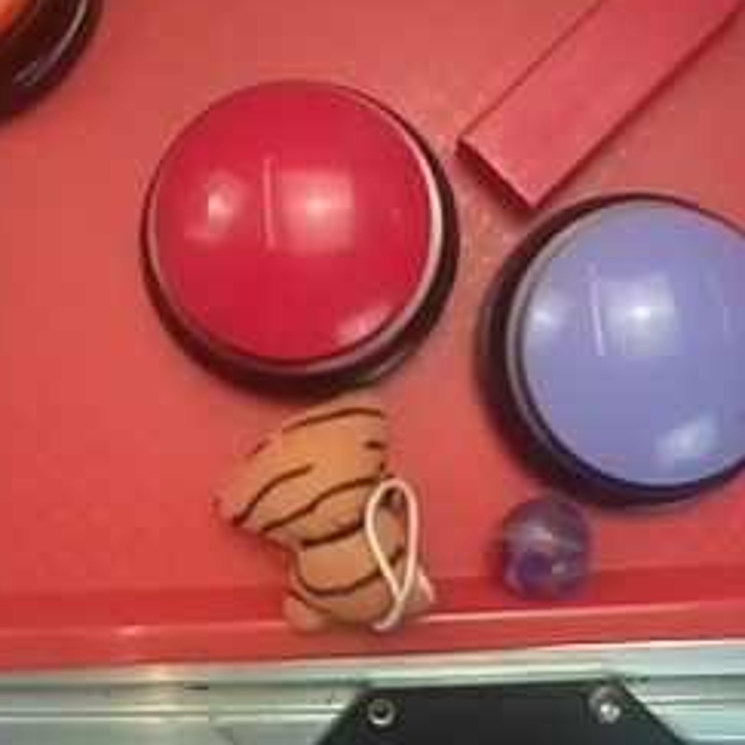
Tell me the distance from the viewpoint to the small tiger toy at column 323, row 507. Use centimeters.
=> Around 26.5 cm.
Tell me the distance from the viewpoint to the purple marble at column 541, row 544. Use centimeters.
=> Around 27.4 cm.
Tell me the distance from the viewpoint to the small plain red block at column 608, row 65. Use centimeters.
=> Around 28.3 cm.
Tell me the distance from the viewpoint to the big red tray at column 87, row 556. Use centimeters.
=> Around 28.9 cm.
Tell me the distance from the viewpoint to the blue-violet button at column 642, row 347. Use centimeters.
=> Around 26.5 cm.
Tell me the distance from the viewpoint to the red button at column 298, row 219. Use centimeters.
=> Around 26.4 cm.
